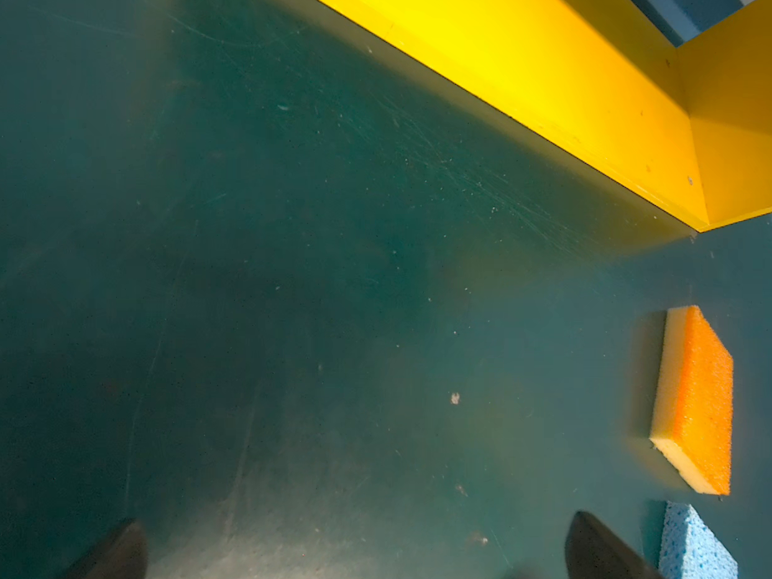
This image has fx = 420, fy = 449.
Based on the image, should the gripper go right or left to steer clear of the blue sponge near (698, 566)?
Left
Up or down: where is the blue sponge near (698, 566) in the image relative to the orange sponge near (694, 397)?
Down
Is advancing the gripper 20 cm too little to take its fingertips up to the blue sponge near (698, 566)? Yes or no?
No
In the camera view, which horizontal direction from the orange sponge near (694, 397) is the gripper in?
Left
